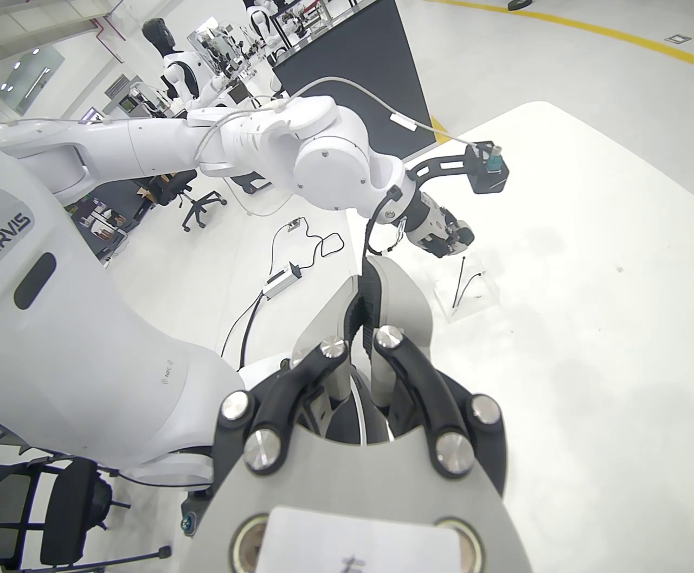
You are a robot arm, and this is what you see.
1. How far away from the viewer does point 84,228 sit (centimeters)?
374.3 centimeters
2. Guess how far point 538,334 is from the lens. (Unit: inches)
15.1 inches
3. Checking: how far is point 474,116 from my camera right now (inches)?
74.5 inches
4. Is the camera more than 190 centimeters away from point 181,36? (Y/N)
Y
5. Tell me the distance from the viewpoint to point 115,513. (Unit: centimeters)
137.9 centimeters
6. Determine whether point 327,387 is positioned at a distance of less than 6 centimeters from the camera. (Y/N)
N
